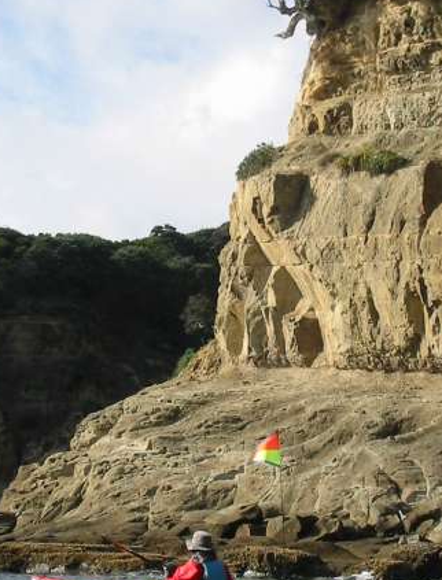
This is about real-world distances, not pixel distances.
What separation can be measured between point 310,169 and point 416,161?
164 inches

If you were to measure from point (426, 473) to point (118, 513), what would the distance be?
7884 mm

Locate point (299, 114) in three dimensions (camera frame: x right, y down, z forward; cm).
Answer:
(253, -563, 4127)

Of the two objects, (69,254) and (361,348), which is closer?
(361,348)

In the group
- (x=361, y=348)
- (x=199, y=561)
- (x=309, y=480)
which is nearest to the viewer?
(x=199, y=561)

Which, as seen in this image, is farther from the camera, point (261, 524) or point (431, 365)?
point (431, 365)

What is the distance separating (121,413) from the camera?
1529 inches

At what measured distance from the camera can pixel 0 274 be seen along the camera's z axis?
58.9 metres

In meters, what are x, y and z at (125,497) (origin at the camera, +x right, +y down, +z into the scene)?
(-2.34, 5.10, 32.14)

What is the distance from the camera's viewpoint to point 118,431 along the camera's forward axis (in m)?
36.9

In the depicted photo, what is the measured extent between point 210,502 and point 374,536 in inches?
210

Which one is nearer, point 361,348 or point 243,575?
point 243,575

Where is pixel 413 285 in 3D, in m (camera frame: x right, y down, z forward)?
(5.05, -0.11, 33.71)

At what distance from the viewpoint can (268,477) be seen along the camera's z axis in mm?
29969

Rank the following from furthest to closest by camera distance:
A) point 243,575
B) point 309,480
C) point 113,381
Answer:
1. point 113,381
2. point 309,480
3. point 243,575

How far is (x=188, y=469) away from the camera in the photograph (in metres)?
32.1

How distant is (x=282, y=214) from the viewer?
3820 centimetres

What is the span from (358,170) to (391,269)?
12.1 ft

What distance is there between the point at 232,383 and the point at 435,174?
9.40 meters

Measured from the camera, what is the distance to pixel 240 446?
3274cm

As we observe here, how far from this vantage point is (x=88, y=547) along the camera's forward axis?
28561 millimetres

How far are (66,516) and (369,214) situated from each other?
1138 cm

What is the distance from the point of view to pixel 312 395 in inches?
1368
